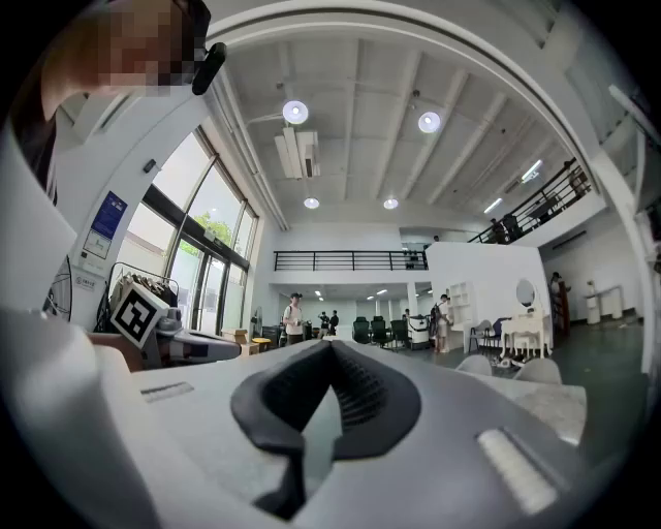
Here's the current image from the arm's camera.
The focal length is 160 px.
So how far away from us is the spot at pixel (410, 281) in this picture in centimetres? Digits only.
572

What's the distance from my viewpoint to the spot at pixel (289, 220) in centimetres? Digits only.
652

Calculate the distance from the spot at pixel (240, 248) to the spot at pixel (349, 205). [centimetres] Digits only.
487

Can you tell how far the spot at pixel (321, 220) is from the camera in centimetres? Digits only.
652

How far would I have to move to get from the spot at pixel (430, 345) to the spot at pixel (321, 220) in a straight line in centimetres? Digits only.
624

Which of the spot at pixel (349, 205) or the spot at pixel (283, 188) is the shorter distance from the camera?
spot at pixel (283, 188)

